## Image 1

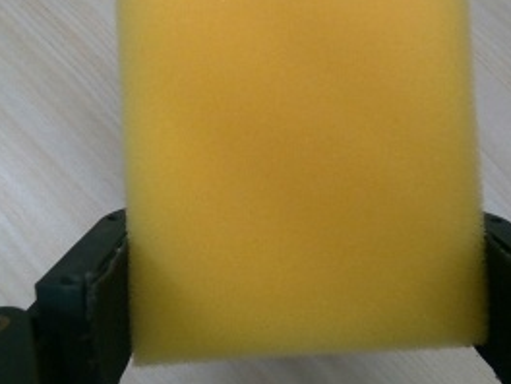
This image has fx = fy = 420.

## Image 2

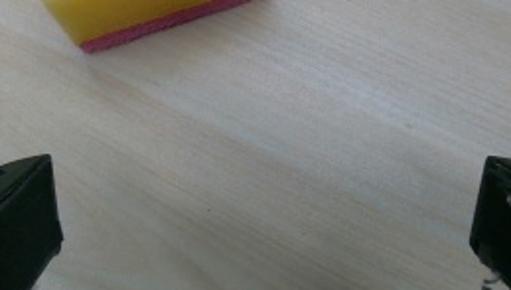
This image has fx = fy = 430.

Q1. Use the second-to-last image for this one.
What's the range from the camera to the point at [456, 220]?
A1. 7.8 cm

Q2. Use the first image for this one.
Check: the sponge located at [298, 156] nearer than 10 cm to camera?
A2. yes

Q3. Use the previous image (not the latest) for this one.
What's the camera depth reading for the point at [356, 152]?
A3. 7.9 cm

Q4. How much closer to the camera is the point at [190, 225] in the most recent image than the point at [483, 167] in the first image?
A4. 4.7 cm

